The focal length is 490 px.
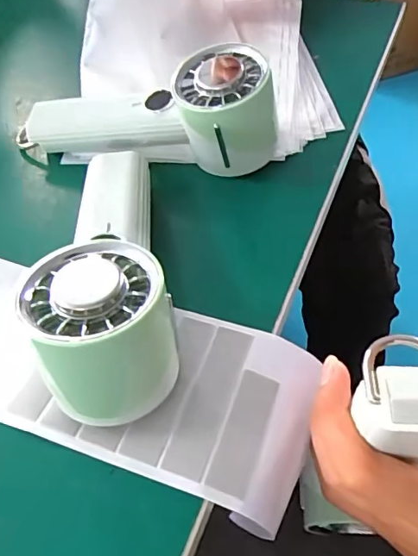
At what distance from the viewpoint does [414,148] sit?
143.6cm

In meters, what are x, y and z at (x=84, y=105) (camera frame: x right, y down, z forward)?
(-0.090, -0.124, 0.351)

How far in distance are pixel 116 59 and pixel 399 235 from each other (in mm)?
1244

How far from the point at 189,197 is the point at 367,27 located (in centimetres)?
29.1

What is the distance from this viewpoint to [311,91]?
1.306 feet

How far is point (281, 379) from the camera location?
24.8 centimetres

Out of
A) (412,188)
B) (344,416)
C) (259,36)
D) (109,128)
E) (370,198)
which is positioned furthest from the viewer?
(412,188)

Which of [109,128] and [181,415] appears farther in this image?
[109,128]

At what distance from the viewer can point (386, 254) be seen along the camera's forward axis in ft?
2.01

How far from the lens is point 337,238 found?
2.025 feet

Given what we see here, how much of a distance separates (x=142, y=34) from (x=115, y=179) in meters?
0.16

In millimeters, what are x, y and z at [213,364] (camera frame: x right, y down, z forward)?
(2, 44, 252)

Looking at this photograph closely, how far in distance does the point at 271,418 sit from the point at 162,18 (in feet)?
1.16

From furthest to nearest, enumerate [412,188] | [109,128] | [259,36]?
[412,188]
[259,36]
[109,128]

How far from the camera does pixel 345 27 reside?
48.1 cm

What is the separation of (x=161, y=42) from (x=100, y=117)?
115mm

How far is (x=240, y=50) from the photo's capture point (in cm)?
31.6

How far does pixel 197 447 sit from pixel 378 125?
4.716 ft

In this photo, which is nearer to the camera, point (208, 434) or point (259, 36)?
point (208, 434)

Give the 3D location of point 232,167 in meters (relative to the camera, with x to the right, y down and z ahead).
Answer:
(0.016, -0.075, 0.331)

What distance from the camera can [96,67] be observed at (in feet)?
1.22

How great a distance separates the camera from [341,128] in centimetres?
36.8

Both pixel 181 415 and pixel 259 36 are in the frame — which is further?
pixel 259 36
